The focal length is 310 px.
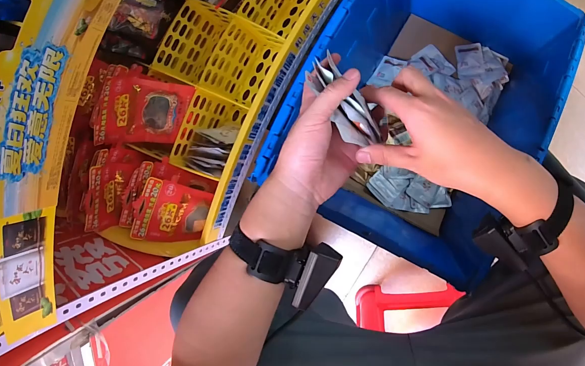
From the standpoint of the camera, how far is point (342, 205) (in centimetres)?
67.1

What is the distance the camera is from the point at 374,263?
805mm

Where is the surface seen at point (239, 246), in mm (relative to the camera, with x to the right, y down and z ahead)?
(-53, 60, 295)

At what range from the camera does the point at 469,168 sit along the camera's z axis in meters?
0.228

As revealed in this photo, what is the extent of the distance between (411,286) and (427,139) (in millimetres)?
656

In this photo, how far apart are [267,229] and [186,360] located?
16.6 centimetres

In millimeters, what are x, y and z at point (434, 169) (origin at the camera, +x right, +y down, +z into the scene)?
(122, -14, 248)

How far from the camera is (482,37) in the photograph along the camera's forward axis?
25.12 inches

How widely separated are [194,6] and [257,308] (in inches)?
22.60

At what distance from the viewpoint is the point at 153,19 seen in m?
0.477

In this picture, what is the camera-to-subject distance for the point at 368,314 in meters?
0.706

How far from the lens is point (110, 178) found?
0.516 meters

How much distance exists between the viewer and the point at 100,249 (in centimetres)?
50.8

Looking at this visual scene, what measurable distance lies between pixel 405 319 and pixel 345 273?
0.226 meters

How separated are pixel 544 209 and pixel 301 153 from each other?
8.72 inches

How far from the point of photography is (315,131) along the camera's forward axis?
0.281 m

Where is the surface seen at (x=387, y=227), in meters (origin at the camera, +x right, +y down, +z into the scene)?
(0.211, 0.099, 0.664)
